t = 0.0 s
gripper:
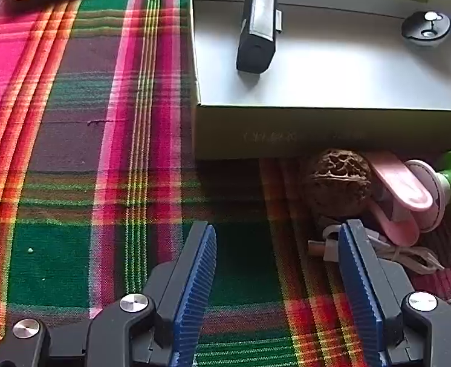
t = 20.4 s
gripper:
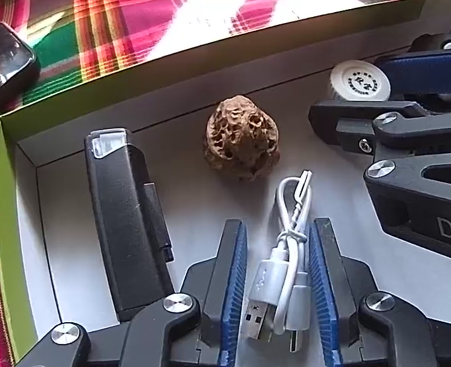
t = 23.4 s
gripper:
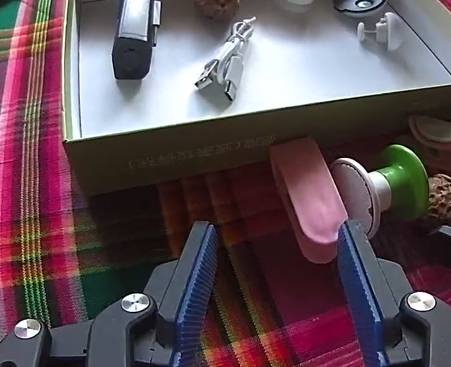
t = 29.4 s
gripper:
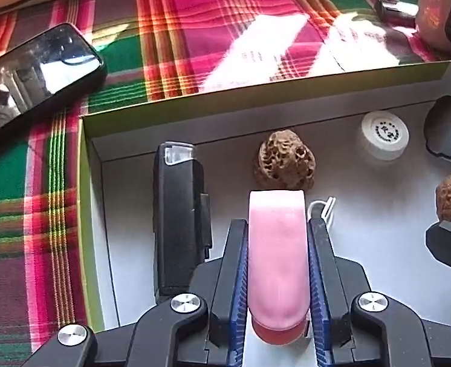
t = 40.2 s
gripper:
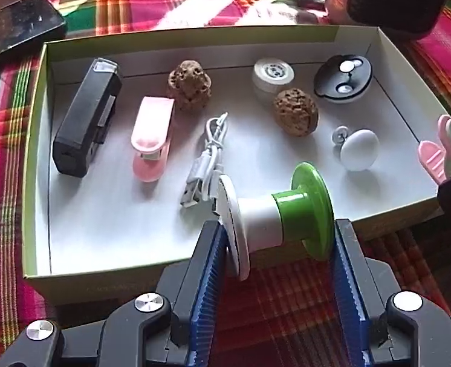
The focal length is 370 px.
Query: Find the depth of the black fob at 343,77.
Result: 23.5 centimetres
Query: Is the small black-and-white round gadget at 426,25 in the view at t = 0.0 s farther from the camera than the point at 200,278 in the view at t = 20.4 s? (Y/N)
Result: Y
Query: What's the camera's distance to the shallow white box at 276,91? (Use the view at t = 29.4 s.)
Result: 16.9 centimetres
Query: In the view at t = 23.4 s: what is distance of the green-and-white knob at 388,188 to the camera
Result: 13.3 centimetres
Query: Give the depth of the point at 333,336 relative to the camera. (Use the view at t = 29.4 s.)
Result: 7.3 centimetres
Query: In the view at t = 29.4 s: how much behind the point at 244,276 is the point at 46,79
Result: 10.6 centimetres
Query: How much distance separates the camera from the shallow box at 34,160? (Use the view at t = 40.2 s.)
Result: 16.2 centimetres
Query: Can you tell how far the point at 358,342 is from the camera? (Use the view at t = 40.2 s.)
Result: 7.4 centimetres
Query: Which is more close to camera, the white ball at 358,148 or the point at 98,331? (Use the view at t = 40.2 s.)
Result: the point at 98,331
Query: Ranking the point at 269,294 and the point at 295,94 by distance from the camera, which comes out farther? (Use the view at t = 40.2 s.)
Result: the point at 295,94
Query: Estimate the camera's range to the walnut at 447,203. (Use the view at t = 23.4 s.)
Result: 13.7 centimetres
